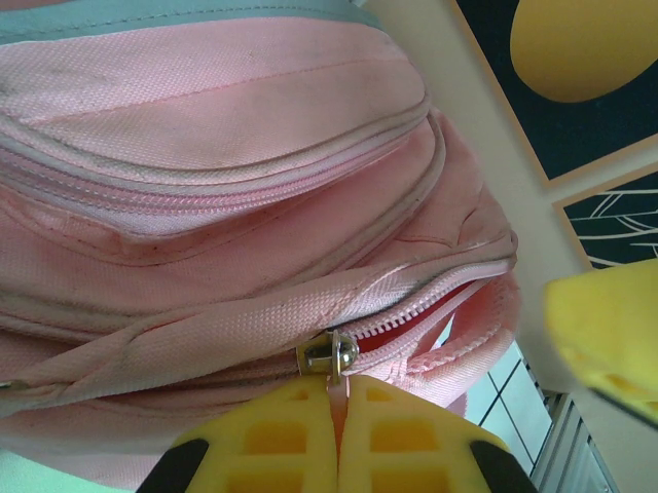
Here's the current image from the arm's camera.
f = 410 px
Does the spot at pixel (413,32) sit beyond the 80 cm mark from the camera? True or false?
False
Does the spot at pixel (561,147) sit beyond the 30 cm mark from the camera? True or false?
True
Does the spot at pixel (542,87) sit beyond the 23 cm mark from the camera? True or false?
True
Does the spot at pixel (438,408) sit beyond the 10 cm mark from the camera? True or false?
False
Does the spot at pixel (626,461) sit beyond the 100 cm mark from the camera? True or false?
False
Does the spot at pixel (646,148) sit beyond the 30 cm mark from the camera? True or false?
True
